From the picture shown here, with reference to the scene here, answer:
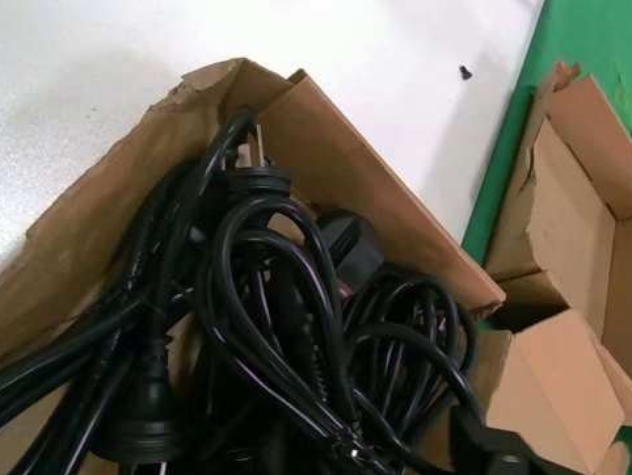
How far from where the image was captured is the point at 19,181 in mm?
207

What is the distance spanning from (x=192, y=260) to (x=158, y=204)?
0.094 feet

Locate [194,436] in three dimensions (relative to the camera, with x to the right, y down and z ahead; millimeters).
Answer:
(-46, 75, 195)

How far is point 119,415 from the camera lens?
0.596ft

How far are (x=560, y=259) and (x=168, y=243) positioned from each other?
14.41 inches

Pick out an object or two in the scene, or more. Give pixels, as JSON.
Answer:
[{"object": "cables", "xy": [266, 310]}]

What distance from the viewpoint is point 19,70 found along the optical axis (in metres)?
0.22

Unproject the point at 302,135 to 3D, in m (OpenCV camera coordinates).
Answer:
(-0.007, -0.050, 0.251)

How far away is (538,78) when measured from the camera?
502 millimetres

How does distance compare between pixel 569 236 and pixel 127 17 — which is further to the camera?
pixel 569 236

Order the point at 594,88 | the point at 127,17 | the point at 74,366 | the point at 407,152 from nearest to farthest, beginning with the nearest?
1. the point at 74,366
2. the point at 127,17
3. the point at 407,152
4. the point at 594,88

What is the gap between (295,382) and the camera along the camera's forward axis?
174mm

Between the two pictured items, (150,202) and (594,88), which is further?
(594,88)

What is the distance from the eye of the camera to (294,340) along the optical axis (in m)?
0.19

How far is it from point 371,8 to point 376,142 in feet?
0.36

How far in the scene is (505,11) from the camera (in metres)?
0.51

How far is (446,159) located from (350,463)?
0.27 meters

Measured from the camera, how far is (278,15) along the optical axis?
315mm
